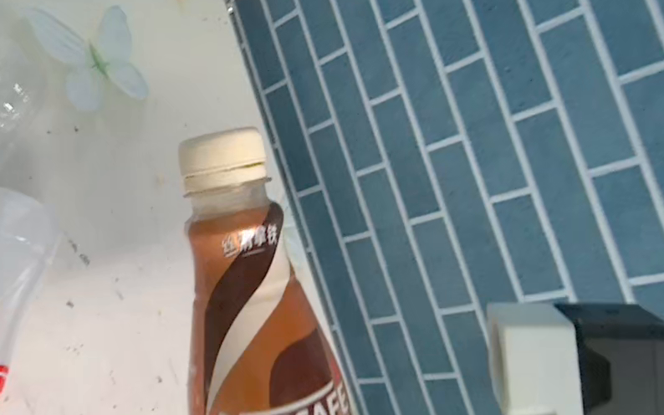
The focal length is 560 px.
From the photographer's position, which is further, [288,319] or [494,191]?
[494,191]

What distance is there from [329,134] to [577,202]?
0.248m

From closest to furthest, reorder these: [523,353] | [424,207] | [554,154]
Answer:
1. [523,353]
2. [554,154]
3. [424,207]

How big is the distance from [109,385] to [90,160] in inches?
5.99

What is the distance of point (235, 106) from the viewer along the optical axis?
576 millimetres

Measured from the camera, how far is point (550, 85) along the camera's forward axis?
1.835 ft

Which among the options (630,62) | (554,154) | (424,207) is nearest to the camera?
(630,62)

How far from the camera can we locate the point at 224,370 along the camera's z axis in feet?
0.629

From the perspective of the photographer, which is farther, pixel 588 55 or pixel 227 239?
pixel 588 55

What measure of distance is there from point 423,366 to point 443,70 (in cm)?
29.7

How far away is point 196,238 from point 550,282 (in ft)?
1.515

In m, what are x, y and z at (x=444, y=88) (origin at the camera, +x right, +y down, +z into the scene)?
(0.104, -0.112, 0.601)

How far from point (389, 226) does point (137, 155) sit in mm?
310

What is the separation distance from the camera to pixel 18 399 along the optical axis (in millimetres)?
310

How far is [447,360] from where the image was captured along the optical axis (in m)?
0.650

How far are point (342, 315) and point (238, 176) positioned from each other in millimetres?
520

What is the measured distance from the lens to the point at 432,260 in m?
0.639

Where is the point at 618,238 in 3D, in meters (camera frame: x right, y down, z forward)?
(0.234, 0.023, 0.560)

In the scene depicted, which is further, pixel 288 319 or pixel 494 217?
pixel 494 217

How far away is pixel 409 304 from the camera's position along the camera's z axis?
0.659m

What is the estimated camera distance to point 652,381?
19.1 cm

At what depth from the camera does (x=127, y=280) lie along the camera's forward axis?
0.402m

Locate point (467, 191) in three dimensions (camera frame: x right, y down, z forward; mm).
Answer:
(125, -16, 609)
